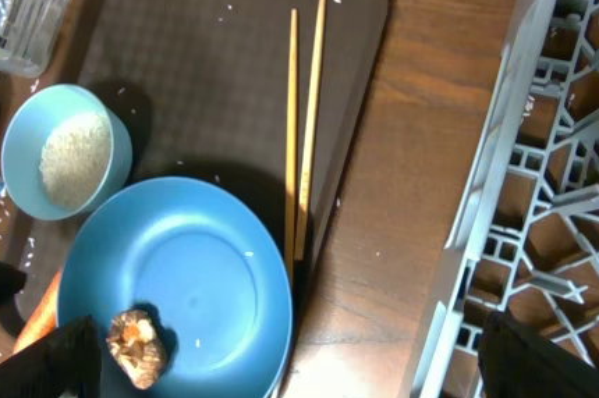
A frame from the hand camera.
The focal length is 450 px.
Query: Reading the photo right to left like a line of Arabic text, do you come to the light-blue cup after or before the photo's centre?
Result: after
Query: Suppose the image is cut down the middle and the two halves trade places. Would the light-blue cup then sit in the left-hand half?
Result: no
